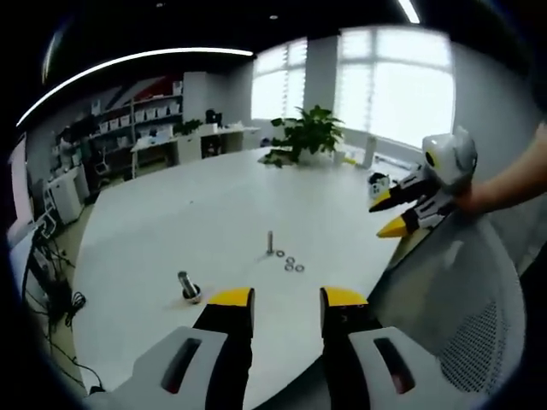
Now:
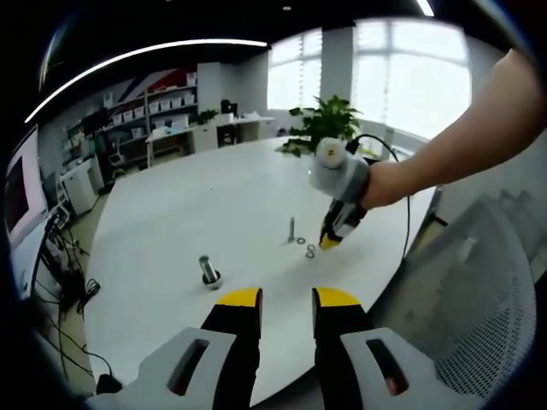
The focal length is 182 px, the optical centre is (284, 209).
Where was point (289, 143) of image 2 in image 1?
[271, 154]
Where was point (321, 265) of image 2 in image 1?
[301, 277]
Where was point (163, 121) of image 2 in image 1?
[148, 131]
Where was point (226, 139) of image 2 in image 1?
[210, 150]
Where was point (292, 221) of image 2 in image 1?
[271, 234]
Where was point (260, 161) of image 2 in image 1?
[241, 173]
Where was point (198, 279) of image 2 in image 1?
[179, 294]
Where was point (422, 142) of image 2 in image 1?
[405, 148]
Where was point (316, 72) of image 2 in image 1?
[300, 81]
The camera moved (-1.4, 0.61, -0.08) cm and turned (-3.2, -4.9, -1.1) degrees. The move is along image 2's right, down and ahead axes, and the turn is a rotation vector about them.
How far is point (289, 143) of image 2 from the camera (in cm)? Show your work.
Match in image 1: (271, 154)
Lens distortion: small
With the camera's turn undone = (271, 154) rotated by (3.2, 4.9, 1.1) degrees = (288, 143)
Parallax in x = 288 - 289 = -1 px, too small to triangulate
Depth ≈ 95.5 cm
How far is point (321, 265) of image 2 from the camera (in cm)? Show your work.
Match in image 1: (301, 277)
Lens distortion: small
With the camera's turn undone = (301, 277) rotated by (3.2, 4.9, 1.1) degrees = (315, 267)
Parallax in x = 315 - 321 = -6 px, too small to triangulate
Depth ≈ 34.2 cm
